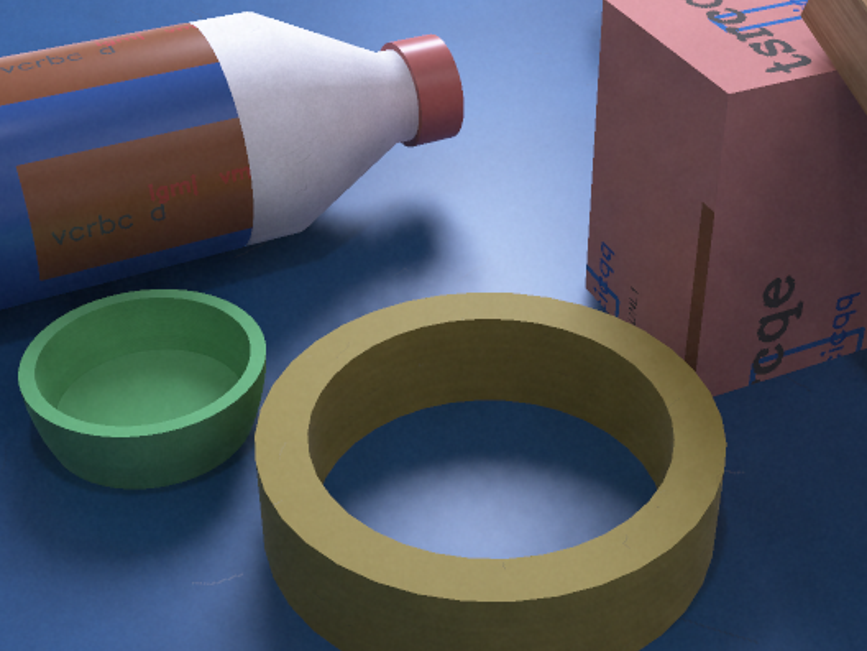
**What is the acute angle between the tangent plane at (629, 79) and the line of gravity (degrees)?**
0 deg

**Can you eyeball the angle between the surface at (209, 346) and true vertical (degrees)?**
15 deg

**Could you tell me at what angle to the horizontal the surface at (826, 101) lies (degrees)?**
90 deg

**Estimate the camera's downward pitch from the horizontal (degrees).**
36 deg

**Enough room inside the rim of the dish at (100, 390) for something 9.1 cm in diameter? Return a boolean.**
false

